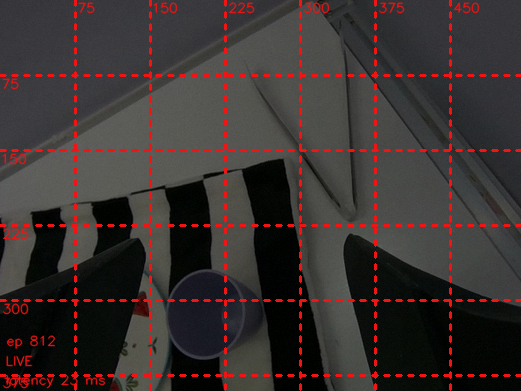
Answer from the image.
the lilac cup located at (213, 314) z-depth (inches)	15
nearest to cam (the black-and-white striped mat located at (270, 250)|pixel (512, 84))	pixel (512, 84)
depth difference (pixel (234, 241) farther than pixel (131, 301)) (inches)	12
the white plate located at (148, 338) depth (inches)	17
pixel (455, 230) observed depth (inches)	15
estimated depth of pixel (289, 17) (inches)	21
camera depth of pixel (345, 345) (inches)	14
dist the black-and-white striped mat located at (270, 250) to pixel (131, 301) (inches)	11
